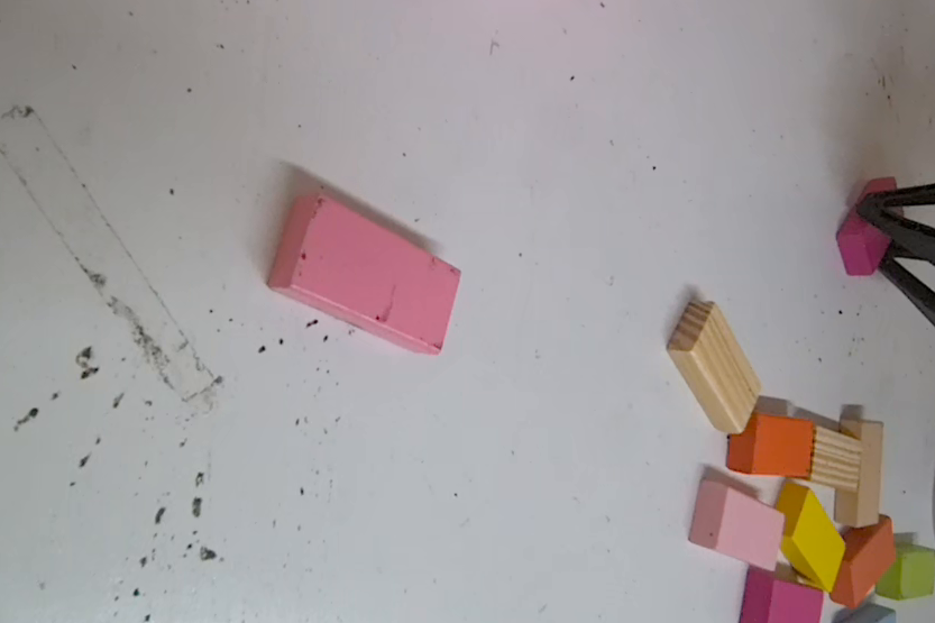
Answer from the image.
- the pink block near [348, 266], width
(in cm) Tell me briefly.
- It's about 3 centimetres across.
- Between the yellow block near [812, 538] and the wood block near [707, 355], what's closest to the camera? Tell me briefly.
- The closer one is the wood block.
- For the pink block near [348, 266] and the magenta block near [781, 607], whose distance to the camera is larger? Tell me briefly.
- It would be the magenta block.
